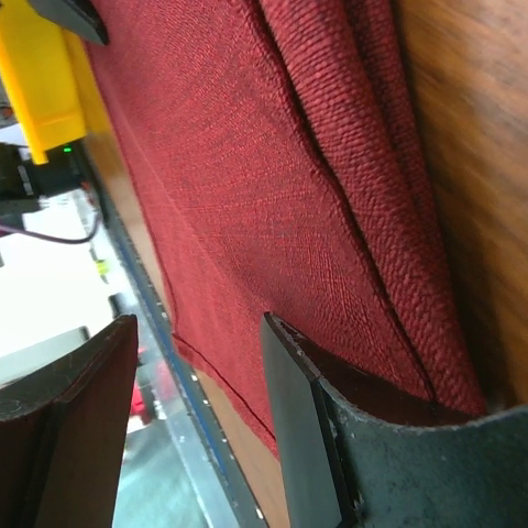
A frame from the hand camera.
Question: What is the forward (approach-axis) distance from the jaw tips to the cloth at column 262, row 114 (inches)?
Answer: 0.5 in from the fingertips.

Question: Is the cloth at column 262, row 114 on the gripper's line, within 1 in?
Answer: nope

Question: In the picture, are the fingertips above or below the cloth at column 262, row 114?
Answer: The fingertips appear below the cloth at column 262, row 114 in the picture.

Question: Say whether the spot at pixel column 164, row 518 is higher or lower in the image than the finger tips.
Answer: The spot at pixel column 164, row 518 is lower in the image.

